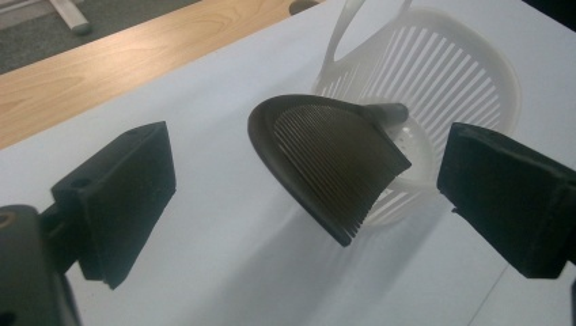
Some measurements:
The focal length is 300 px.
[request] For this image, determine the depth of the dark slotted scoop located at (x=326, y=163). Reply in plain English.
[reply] Roughly 3.7in from the viewpoint.
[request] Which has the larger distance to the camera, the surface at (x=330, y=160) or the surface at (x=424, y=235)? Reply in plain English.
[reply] The surface at (x=424, y=235), it's more distant.
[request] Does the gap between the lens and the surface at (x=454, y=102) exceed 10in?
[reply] no
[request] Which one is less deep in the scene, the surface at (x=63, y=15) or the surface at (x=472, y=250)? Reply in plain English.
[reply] The surface at (x=472, y=250) is nearer.
